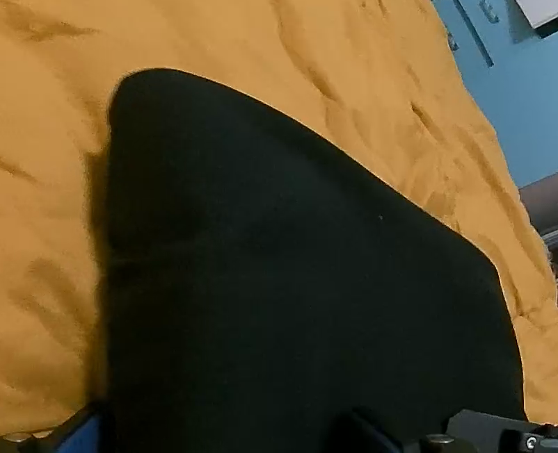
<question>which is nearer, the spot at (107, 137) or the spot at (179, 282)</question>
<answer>the spot at (179, 282)</answer>
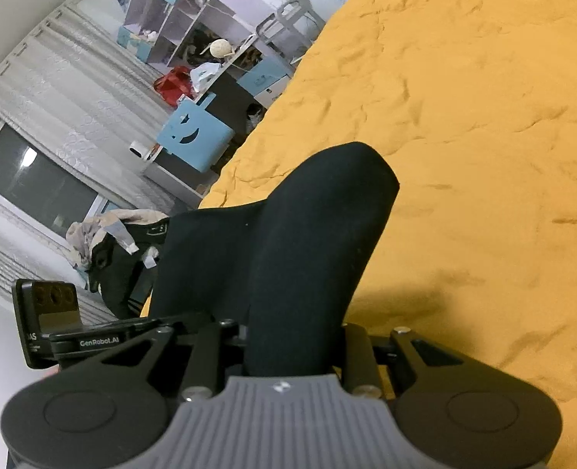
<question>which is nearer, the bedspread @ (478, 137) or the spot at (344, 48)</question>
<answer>the bedspread @ (478, 137)</answer>
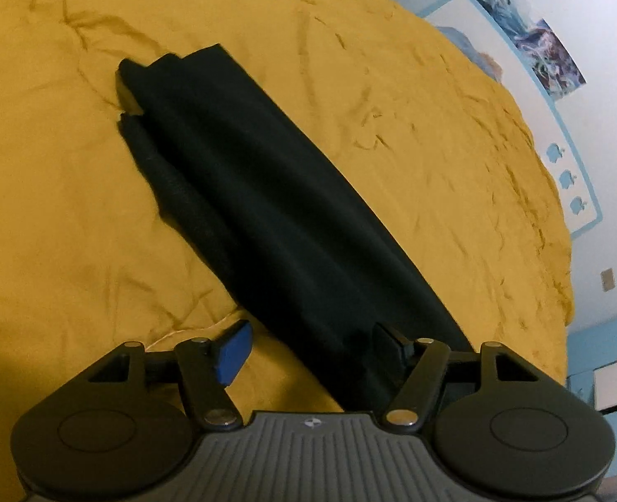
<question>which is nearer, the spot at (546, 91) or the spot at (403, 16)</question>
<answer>the spot at (403, 16)</answer>
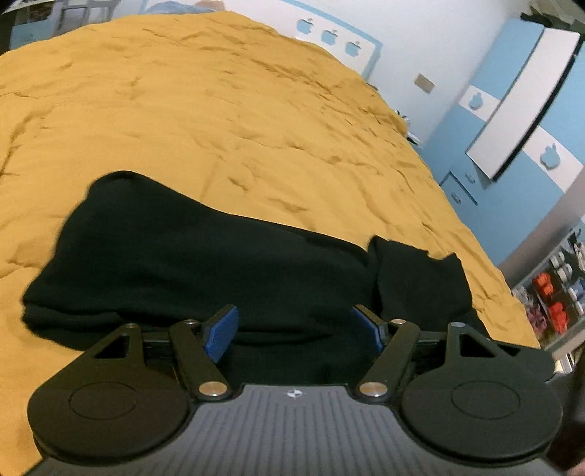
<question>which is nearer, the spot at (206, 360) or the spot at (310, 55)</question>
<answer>the spot at (206, 360)</answer>
